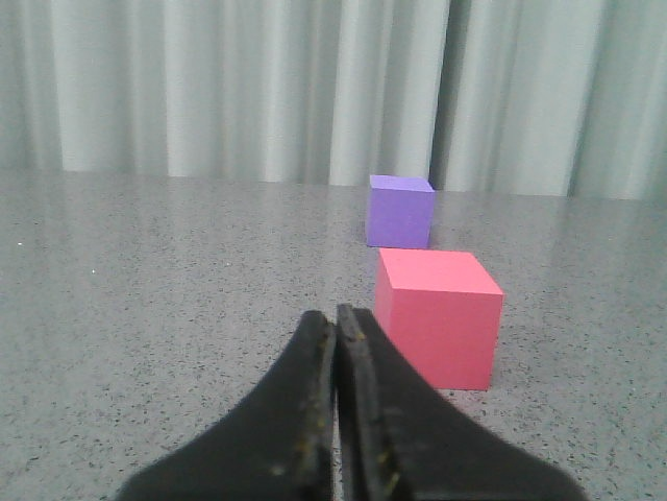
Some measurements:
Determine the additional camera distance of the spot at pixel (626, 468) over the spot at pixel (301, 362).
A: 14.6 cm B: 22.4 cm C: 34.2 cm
A: 14.6 cm
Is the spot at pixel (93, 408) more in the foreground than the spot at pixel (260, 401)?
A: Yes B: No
B: No
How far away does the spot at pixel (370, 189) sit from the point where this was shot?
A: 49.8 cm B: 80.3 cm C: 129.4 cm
A: 49.8 cm
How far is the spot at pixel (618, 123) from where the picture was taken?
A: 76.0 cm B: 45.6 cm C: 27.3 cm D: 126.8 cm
A: 76.0 cm
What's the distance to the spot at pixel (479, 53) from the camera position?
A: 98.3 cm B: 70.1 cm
B: 70.1 cm
